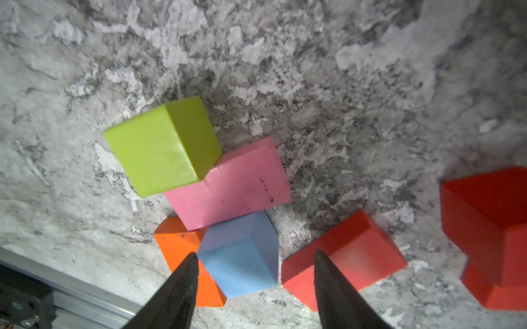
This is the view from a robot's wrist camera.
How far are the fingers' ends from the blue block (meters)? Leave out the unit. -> 0.018
